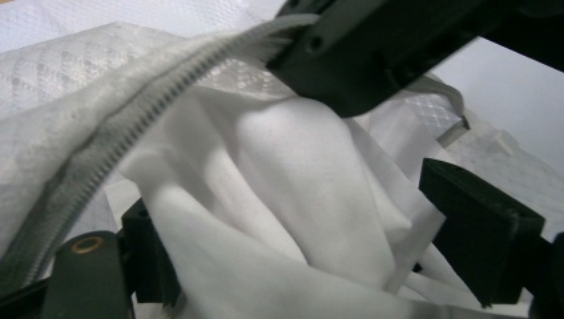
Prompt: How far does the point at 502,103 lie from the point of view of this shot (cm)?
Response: 23.2 cm

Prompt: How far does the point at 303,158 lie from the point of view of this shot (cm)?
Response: 6.6 cm

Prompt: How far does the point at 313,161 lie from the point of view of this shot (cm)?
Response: 6.5 cm

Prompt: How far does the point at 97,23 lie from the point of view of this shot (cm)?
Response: 23.8 cm

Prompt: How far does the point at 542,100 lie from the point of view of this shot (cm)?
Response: 23.8 cm

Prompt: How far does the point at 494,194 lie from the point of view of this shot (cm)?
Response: 7.3 cm

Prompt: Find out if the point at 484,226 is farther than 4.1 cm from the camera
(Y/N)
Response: Y

